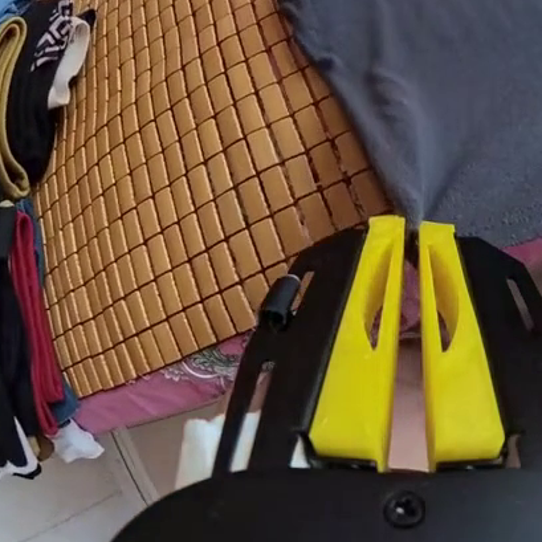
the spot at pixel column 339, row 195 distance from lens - 13.2 in
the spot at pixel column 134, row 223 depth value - 17.9 in
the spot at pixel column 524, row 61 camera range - 9.8 in
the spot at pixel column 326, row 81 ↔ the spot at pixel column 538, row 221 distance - 9.6 in
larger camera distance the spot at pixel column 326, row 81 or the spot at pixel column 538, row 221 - the spot at pixel column 326, row 81
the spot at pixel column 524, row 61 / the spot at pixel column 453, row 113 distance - 3.6 in
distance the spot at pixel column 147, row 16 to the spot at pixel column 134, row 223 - 12.0 in
